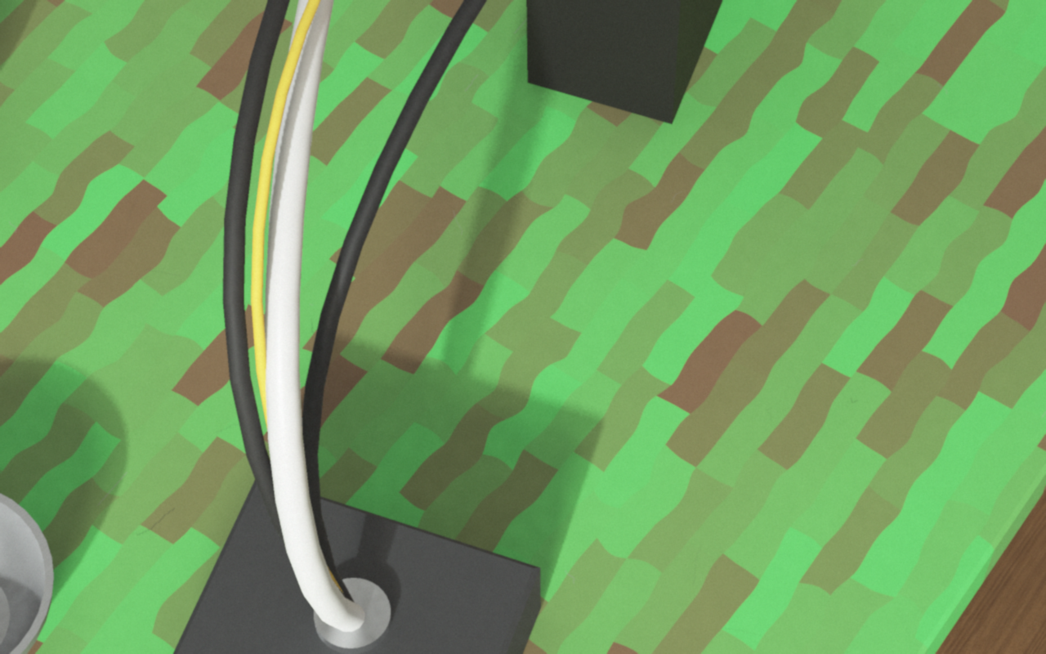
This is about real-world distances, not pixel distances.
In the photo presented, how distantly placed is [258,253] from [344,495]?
21.5 cm

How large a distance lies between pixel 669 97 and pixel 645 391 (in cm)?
12.8

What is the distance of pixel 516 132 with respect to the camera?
41.62 inches

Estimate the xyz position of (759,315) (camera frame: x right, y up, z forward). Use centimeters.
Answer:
(9.3, 0.5, 101.0)

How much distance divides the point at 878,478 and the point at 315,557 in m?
0.247

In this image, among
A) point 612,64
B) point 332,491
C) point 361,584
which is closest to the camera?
point 361,584

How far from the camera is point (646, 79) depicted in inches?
40.83

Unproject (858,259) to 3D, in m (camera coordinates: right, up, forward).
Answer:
(0.133, 0.027, 1.024)

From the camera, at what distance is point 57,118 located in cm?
106.3

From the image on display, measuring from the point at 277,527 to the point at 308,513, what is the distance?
20 millimetres

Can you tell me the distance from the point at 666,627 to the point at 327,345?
0.627 feet

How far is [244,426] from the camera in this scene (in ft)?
2.626

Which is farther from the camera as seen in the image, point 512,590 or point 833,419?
point 833,419

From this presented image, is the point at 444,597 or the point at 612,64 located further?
the point at 612,64

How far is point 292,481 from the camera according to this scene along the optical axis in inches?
31.76

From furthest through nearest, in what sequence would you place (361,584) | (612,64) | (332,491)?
(612,64), (332,491), (361,584)

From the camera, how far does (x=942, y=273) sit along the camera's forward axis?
1.020 meters

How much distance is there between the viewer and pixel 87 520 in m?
0.966

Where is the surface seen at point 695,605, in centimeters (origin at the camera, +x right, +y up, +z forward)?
(6.3, -10.2, 94.6)

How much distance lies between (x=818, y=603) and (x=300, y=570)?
0.702ft

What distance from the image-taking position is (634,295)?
1016 mm

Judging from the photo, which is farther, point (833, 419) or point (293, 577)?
point (833, 419)

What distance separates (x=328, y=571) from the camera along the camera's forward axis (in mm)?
846
